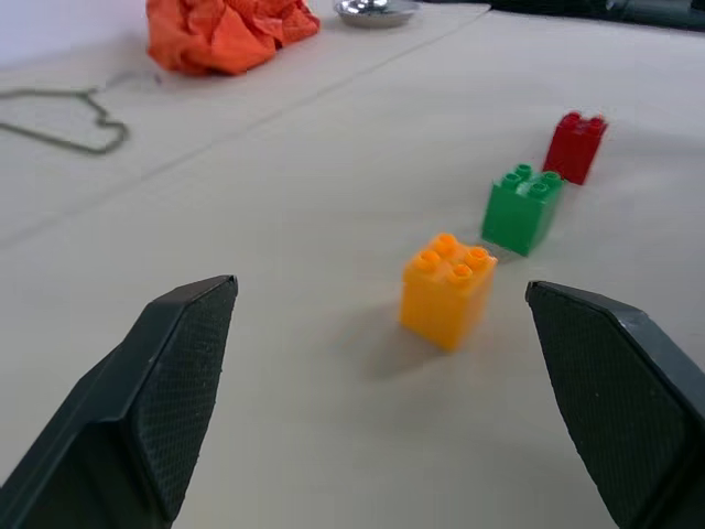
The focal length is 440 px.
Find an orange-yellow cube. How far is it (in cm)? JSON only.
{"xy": [448, 276], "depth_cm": 18.6}
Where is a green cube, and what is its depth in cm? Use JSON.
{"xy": [522, 204], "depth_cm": 24.2}
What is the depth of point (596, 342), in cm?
7.5
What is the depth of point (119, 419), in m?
0.055
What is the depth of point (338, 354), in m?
0.199
